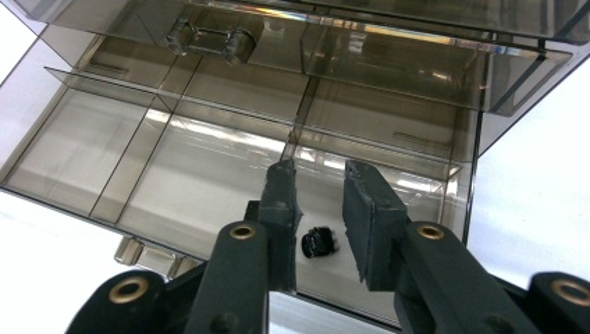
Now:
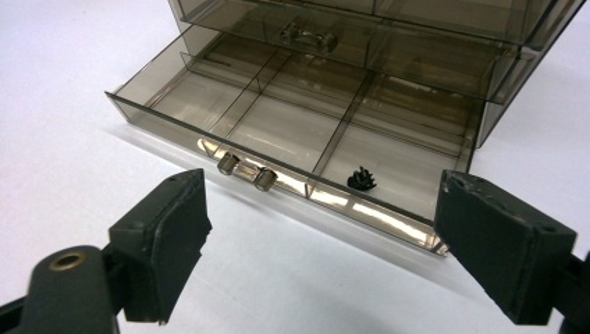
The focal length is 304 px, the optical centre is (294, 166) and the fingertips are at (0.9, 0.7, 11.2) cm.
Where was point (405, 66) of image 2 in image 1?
[358, 68]
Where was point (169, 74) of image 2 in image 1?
[42, 97]
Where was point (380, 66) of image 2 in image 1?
[324, 70]
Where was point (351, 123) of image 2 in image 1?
[299, 145]
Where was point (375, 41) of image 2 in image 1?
[309, 37]
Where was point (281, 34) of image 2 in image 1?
[167, 40]
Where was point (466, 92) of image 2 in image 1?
[451, 101]
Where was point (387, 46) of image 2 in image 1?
[328, 44]
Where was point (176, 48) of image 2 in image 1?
[37, 58]
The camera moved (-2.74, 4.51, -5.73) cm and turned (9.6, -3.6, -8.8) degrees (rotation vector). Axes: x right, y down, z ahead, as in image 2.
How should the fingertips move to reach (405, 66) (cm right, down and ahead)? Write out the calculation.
Same point in image 1: (358, 68)
Lens distortion: small
Without the rotation = (358, 68) rotated by (-9.6, 3.6, 8.8) degrees = (386, 133)
Parallax in y = 133 − 66 = 67 px
Pixels from centre = 133 − 166 = -33 px
Depth = (focal length × move down − pixels from centre × move ahead) / parallax = (304 × 4.51 − (-33) × (-5.73)) / 67 = (1371.04 − 189.09) / 67 = 1181.95 / 67 = 17.6 cm
Right of the camera = (x − centre x) × depth / focal length = (405 − 294) × 17.6 / 304 = 6.4 cm
Down from the camera = (y − centre y) × depth / focal length = (66 − 166) × 17.6 / 304 = -5.8 cm
From the fingertips = (right, down, depth) − fingertips = (6.4, -5.8, 17.6) − (0.9, 0.7, 11.2) = (5.5, -6.5, 6.4) cm
Is that point where the fingertips would close? no
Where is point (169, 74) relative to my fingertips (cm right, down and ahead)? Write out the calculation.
Same point in image 1: (42, 97)
Lens distortion: small
Without the rotation = (42, 97) rotated by (-9.6, 3.6, 8.8) degrees = (88, 118)
Parallax in x = 88 − 169 = -81 px
Pixels from centre = 88 − 294 = -206 px
Depth = (focal length × move right − pixels from centre × move ahead) / parallax = (304 × (-2.74) − (-206) × (-5.73)) / (-81) = (-832.96 − 1180.38) / (-81) = -2013.34 / (-81) = 24.9 cm
Right of the camera = (x − centre x) × depth / focal length = (169 − 294) × 24.9 / 304 = -10.2 cm
Down from the camera = (y − centre y) × depth / focal length = (74 − 166) × 24.9 / 304 = -7.5 cm
From the fingertips = (right, down, depth) − fingertips = (-10.2, -7.5, 24.9) − (0.9, 0.7, 11.2) = (-11.1, -8.2, 13.7) cm
Is that point where the fingertips would close? no
